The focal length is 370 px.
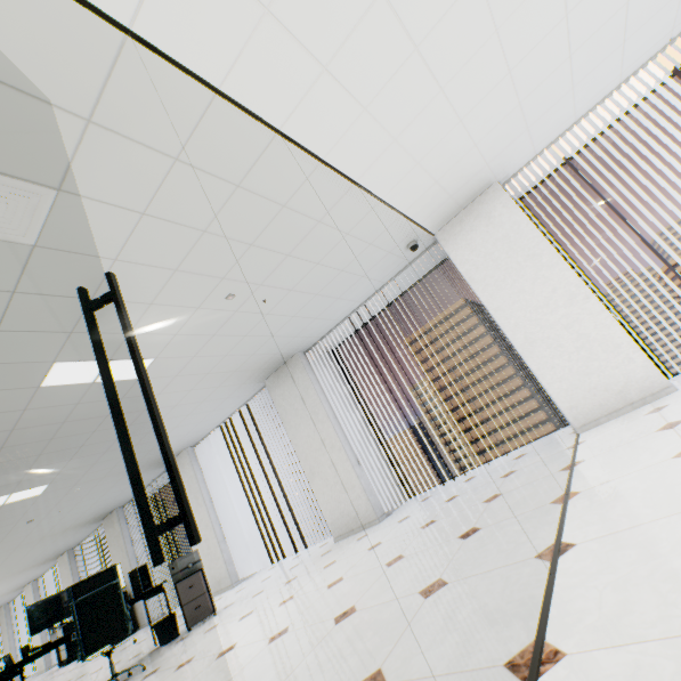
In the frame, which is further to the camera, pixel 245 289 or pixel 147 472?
pixel 147 472

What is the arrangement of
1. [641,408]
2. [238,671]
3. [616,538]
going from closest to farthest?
[616,538] < [238,671] < [641,408]

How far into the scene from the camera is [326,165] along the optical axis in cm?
303

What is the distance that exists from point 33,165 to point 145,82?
0.79 metres

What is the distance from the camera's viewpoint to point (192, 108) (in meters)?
2.17

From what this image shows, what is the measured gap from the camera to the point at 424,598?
2.08 meters

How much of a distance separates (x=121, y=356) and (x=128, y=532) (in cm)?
866

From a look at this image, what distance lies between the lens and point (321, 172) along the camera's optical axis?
3070mm

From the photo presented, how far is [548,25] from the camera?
2.84 m

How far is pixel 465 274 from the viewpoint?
15.6 feet

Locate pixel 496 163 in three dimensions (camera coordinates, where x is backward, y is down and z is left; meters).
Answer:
(-4.20, -2.06, -1.82)

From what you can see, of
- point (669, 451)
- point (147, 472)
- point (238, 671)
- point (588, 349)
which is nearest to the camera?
point (669, 451)

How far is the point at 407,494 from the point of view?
624cm

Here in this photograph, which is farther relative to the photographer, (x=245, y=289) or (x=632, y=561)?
(x=245, y=289)

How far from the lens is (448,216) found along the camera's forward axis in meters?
4.75

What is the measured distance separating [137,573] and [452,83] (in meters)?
7.17

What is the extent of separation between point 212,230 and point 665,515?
11.0 feet

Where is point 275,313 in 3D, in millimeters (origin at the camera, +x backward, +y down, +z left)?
(-4818, -368, 854)

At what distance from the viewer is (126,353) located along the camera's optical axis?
158 inches

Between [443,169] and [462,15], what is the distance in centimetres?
146

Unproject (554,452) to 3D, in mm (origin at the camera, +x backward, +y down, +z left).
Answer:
(-3813, 1165, -2249)

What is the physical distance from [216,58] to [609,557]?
121 inches
